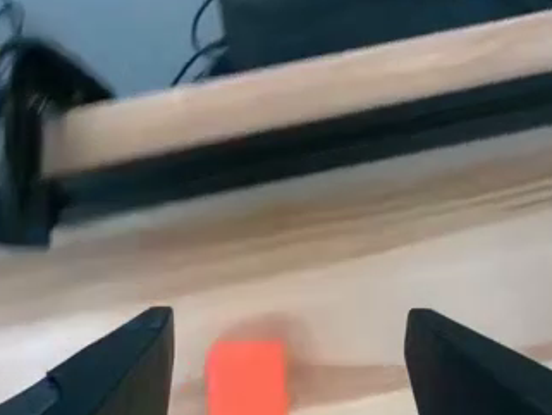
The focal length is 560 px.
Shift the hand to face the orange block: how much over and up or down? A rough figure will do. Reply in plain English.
11mm left and 63mm down to line up with the orange block.

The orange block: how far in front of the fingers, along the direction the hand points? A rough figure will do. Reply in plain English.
Still 86mm.

